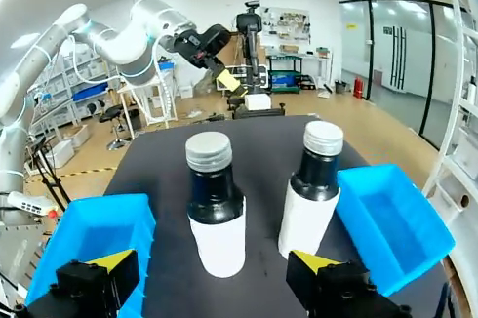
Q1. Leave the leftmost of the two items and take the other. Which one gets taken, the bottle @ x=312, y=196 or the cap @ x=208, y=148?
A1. the bottle

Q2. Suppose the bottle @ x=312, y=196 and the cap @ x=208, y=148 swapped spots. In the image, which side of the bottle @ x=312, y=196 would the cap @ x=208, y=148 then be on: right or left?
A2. right

